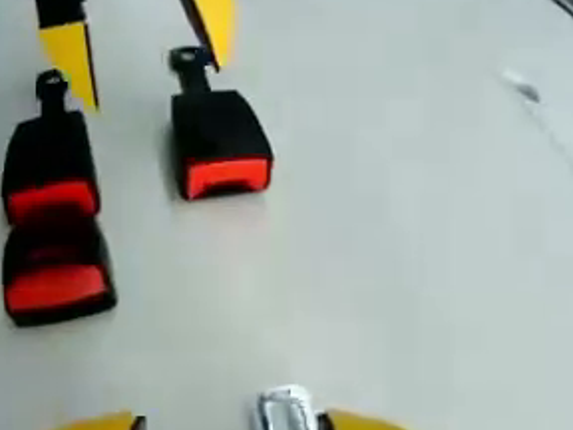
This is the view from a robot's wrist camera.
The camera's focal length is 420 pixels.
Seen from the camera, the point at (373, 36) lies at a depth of 39.0 cm.
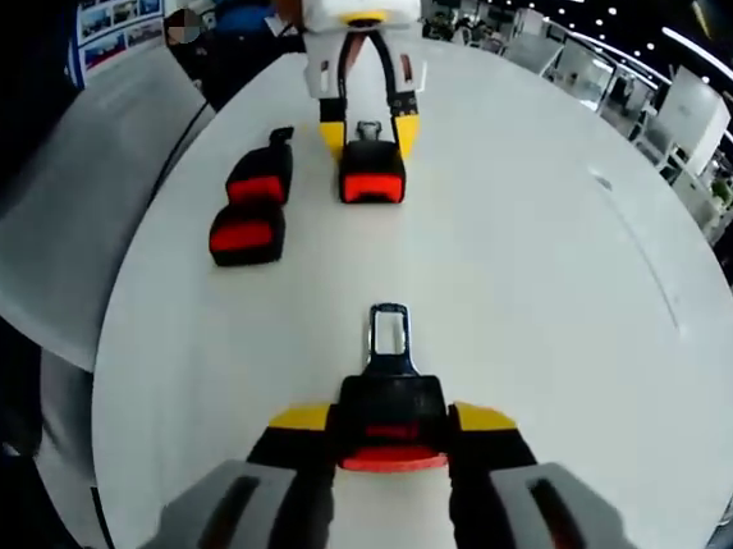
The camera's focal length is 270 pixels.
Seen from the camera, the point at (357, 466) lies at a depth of 9.6 cm.
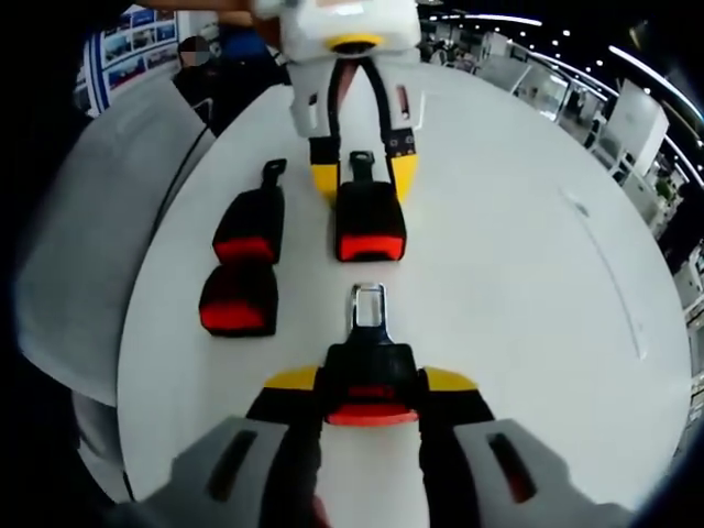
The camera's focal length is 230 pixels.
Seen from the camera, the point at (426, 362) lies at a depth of 13.7 cm.
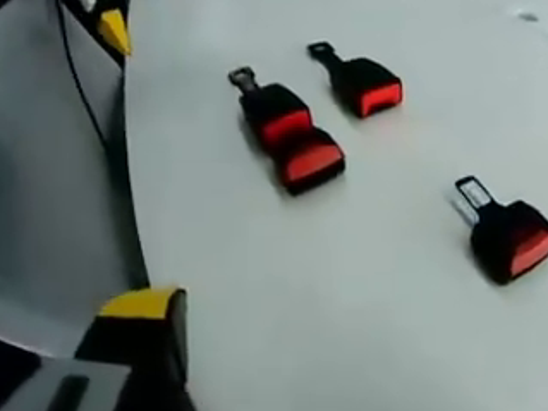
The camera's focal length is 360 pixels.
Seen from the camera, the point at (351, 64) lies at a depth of 34.6 cm.
